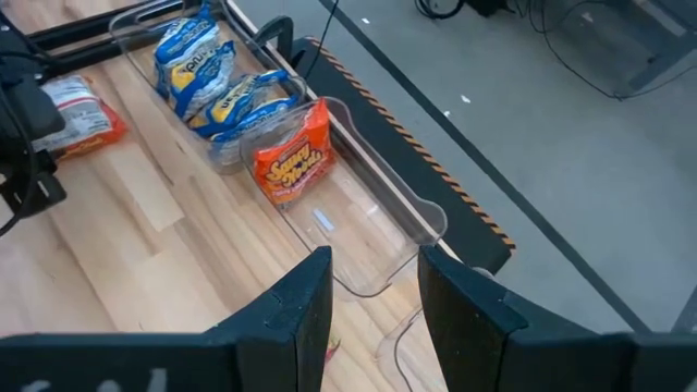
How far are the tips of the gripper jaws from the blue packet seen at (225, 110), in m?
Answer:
Close to 0.423m.
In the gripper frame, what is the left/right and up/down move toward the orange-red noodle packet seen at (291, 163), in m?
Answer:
It's 0.084m left and 0.065m down.
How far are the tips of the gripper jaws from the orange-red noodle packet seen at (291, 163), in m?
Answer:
Close to 0.372m.
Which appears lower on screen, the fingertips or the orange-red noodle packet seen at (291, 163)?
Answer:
In the image, the fingertips appear lower than the orange-red noodle packet seen at (291, 163).
